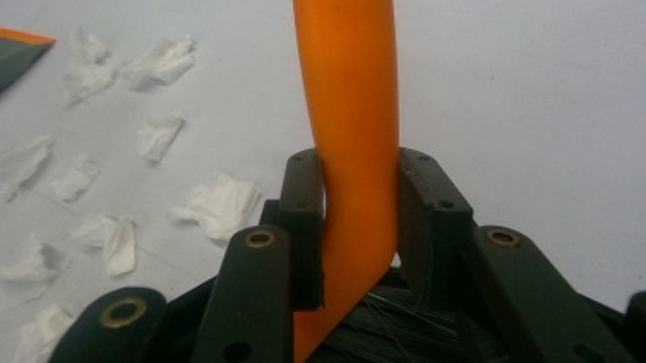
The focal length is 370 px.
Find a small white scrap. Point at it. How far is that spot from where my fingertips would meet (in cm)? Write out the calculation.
Where the fingertips would meet: pixel (354, 180), depth ≈ 11.2 cm
Small white scrap: pixel (223, 199), depth ≈ 21.4 cm
Forward = object depth - fingertip depth = 21.4 - 11.2 = 10.2 cm
Right of the fingertips ≈ -6.7 cm
Down from the fingertips ≈ 1.7 cm
Straight-line distance = √(forward² + right² + down²) = √(10.2² + (-6.7)² + 1.7²) = 12.3 cm
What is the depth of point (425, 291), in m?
0.079
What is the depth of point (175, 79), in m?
0.293
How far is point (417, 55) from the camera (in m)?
0.227
